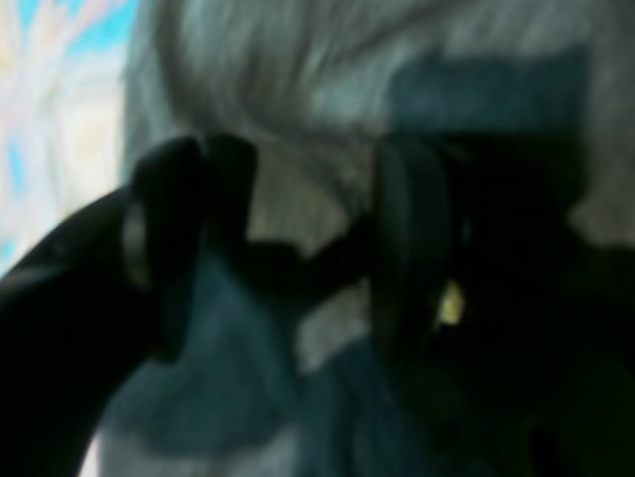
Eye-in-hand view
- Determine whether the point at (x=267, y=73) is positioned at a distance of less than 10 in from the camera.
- Yes
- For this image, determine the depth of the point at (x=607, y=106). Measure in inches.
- 4.2 in
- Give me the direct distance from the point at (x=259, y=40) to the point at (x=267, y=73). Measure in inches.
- 0.3 in
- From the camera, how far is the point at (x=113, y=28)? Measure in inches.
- 5.7 in
